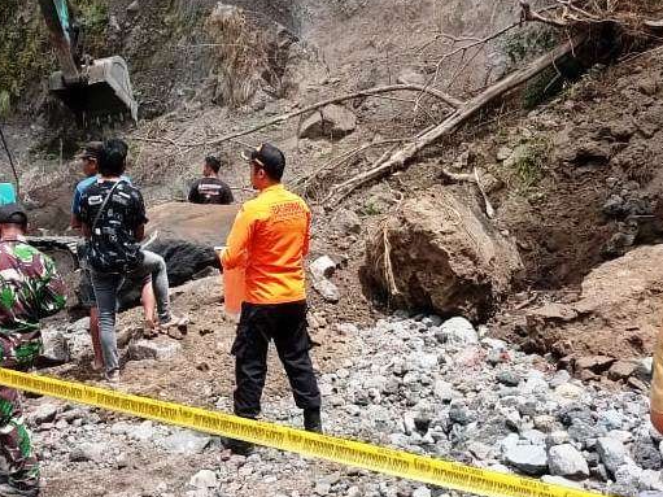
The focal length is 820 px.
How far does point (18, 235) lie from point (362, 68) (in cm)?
898

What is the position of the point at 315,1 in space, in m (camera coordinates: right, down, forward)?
(-0.27, -4.26, 14.18)

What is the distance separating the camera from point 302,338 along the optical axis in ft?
15.0

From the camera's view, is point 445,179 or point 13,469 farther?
point 445,179

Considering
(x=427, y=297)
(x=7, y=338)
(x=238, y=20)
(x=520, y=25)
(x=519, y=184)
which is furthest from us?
(x=238, y=20)

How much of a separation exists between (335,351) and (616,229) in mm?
2867

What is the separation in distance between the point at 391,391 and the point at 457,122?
477 centimetres

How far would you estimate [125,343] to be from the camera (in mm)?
6837

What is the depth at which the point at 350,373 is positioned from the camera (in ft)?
19.3

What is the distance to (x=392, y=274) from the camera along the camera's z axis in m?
6.88

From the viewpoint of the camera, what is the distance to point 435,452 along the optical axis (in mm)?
4519

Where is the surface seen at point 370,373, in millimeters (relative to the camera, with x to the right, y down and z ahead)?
(273, 877, 5794)

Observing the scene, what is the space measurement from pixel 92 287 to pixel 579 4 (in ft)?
23.0

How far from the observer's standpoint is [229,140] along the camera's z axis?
40.5 ft

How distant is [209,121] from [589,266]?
26.5 ft

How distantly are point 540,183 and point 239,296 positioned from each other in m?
4.56

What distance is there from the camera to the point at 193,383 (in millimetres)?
6042

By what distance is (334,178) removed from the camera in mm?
9499

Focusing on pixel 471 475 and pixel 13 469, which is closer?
pixel 471 475

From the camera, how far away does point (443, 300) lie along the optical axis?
6534 millimetres

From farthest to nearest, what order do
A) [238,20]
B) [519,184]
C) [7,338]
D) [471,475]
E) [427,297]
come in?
[238,20] > [519,184] > [427,297] > [7,338] > [471,475]

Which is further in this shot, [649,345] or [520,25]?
[520,25]

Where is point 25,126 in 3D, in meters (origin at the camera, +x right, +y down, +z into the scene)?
(-6.42, -2.55, 17.10)
